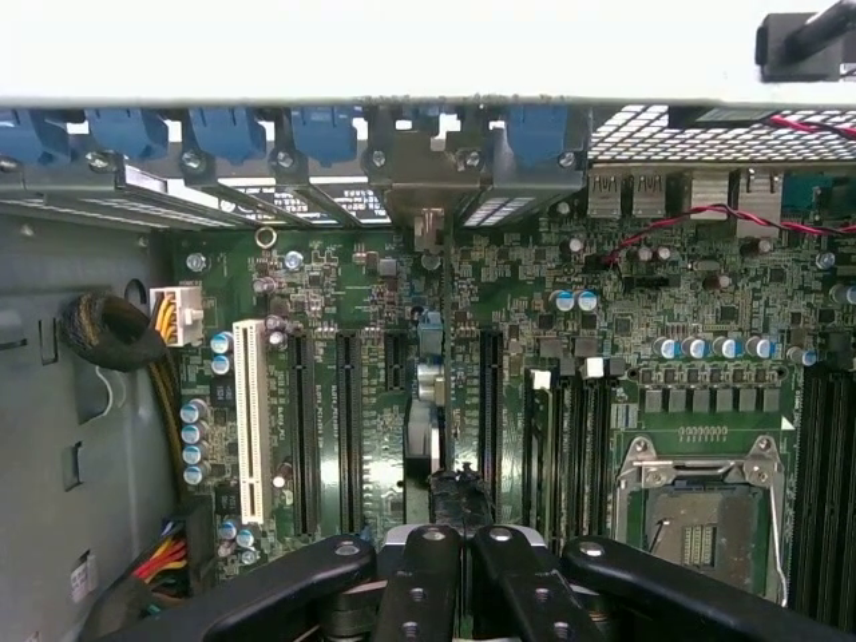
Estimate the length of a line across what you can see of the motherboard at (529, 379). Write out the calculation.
Actual size ≈ 29.1 cm
Edges: (181, 365), (846, 393)
Size in the image = √((846 - 181)² + (393 - 365)²) = 666 px
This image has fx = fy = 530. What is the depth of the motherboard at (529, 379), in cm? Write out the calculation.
Distance = focal length × actual size / size in the image = 530 × 29.1 / 666 = 23.2 cm
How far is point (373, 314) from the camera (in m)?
0.227
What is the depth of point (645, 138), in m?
0.157
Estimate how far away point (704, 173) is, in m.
0.192
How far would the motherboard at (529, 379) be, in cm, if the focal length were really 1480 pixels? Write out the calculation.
Distance = focal length × actual size / size in the image = 1480 × 29.1 / 666 = 64.7 cm
